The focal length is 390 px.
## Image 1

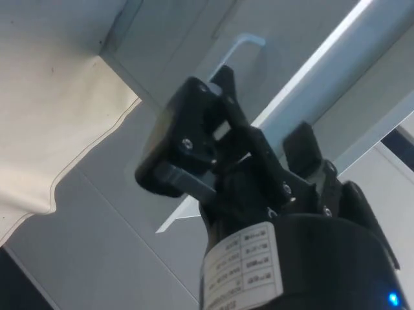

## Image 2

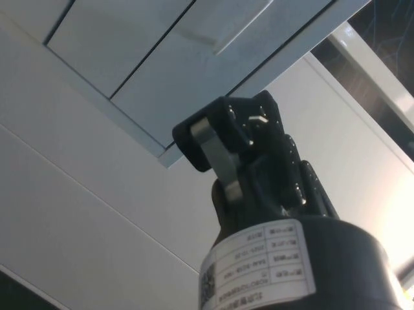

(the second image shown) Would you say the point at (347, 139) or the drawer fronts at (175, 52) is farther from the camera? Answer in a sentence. The point at (347, 139) sits farther back.
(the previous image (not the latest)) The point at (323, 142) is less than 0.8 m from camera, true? yes
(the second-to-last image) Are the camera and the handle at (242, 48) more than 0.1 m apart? yes
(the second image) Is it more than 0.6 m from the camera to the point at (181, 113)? no
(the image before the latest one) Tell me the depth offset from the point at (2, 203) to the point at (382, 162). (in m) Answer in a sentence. It's 0.54 m deeper.
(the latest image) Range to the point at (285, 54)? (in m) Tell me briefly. Approximately 0.34 m.
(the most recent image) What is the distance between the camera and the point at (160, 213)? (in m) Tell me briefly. 1.30 m from the camera.
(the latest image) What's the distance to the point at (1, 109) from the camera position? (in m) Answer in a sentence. The point at (1, 109) sits about 1.16 m away.
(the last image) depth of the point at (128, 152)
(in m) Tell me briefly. Somewhere near 1.23 m.
